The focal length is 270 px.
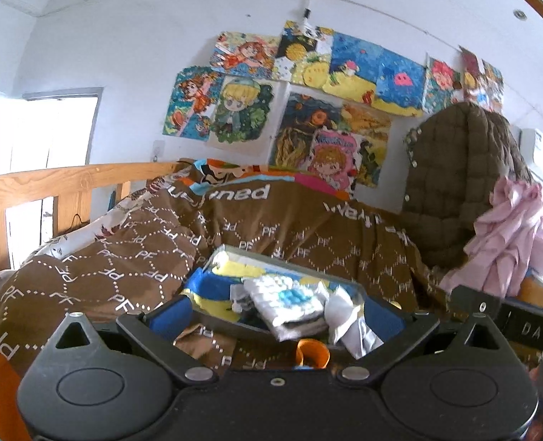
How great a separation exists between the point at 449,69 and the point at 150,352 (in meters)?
1.687

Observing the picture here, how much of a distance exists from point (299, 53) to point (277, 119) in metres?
0.360

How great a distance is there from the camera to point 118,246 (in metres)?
0.442

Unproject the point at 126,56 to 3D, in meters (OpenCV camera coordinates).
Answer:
(-0.813, -0.926, 1.123)

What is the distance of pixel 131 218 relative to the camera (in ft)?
1.812

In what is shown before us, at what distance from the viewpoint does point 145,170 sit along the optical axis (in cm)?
78.6

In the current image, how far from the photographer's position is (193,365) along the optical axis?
62 mm

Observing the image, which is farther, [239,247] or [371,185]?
[371,185]

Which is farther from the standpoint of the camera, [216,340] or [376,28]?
[376,28]

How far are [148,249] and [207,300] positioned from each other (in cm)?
14.5

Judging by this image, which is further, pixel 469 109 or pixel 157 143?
pixel 157 143

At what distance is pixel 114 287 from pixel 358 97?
1.234m

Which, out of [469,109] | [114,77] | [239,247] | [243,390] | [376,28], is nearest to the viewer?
[243,390]

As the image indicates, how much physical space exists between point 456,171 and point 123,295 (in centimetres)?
100.0

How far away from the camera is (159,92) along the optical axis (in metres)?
1.163

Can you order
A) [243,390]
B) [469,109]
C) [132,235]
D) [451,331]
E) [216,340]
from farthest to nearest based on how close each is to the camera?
[469,109] > [132,235] > [216,340] > [451,331] > [243,390]

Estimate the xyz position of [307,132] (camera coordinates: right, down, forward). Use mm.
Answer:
(164, -408, 1176)

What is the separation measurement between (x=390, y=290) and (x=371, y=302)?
1.807ft

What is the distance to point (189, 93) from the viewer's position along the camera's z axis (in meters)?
1.160

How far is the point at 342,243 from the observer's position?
0.723 metres

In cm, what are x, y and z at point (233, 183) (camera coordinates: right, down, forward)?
(-12.6, -12.4, 87.5)

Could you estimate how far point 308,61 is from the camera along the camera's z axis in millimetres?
1104

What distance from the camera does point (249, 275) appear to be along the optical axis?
1.910 ft
